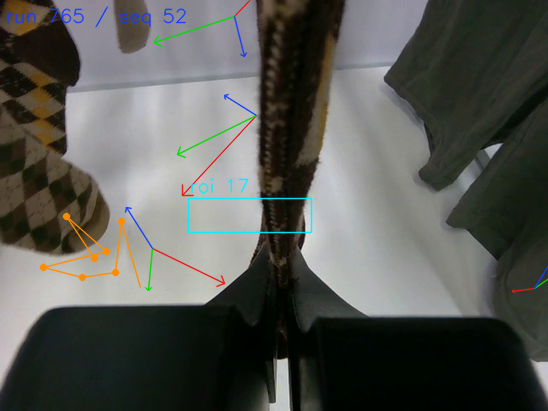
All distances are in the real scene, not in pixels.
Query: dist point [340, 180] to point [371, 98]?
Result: Roughly 18.0cm.
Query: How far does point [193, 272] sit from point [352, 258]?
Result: Roughly 17.4cm.
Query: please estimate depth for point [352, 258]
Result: Roughly 37.2cm.
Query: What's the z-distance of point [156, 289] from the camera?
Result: Roughly 34.1cm.
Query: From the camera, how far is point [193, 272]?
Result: Roughly 35.3cm.
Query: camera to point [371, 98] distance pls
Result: Roughly 52.7cm.
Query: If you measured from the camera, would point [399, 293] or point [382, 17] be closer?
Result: Point [399, 293].
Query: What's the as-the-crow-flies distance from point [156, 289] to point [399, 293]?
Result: Roughly 25.3cm.
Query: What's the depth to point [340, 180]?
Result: Roughly 43.2cm.
